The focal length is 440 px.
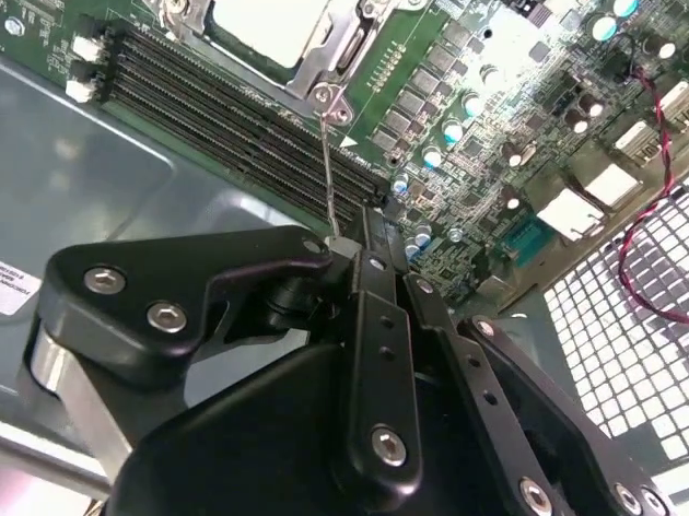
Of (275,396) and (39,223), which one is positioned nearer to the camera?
(275,396)

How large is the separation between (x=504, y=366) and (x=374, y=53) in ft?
0.46

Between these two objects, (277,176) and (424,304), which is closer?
(424,304)

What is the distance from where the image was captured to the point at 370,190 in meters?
0.22

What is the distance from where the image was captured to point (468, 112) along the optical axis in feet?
0.60

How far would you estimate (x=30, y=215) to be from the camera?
0.16 meters

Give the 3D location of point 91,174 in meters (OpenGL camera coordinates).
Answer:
(-0.109, 0.036, -0.185)

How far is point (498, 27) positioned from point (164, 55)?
0.14 meters

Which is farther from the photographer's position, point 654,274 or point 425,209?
point 425,209

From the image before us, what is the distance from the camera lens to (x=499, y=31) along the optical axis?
0.17 m

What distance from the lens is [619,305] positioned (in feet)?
0.52

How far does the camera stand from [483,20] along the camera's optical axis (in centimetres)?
17.0

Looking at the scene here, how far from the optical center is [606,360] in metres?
0.15

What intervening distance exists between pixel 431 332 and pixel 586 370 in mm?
90

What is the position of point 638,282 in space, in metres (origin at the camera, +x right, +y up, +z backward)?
(0.106, -0.009, -0.155)

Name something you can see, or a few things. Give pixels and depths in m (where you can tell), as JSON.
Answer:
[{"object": "thin wire socket lever", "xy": [328, 167]}, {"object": "cpu", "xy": [264, 22], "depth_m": 0.174}]

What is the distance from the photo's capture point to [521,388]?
103 mm

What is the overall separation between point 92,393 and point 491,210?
0.20 meters
